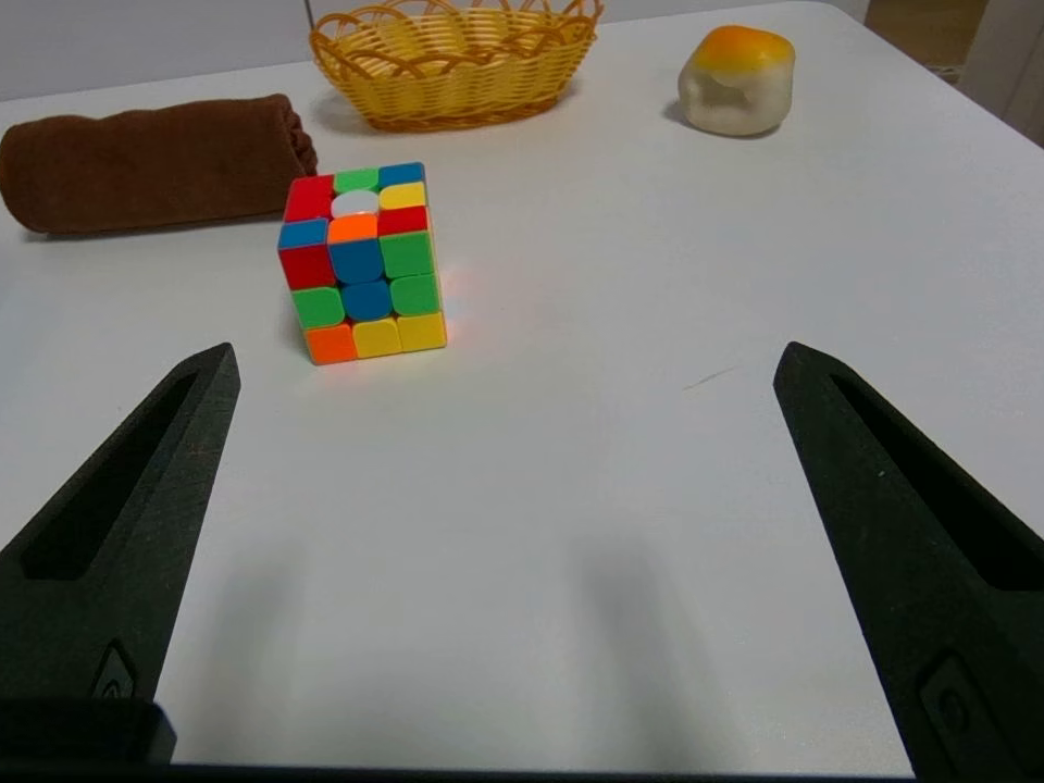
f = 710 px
Which half of the picture would contain the colour cube located at (353, 235), left or right, after a flip that keeps the left and right edges where they are?
left

Poking the colour cube located at (353, 235) so it moves away from the image's vertical centre line: left or right side?
right

